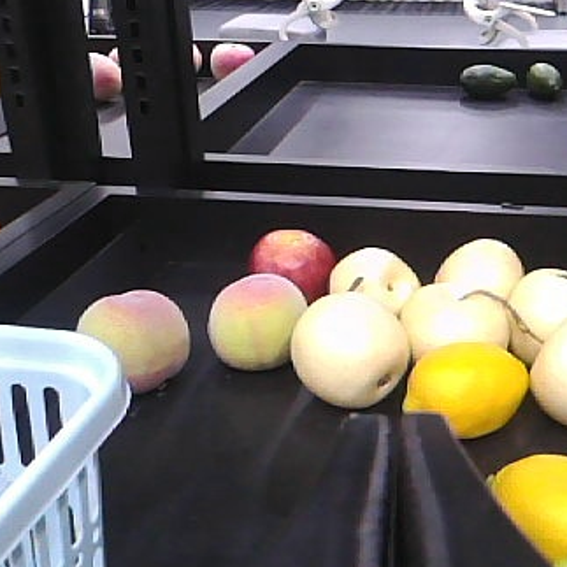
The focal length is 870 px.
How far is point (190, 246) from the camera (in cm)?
87.3
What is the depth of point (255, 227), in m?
0.853
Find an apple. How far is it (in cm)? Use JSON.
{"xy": [348, 341], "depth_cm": 60.2}
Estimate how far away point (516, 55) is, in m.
1.549
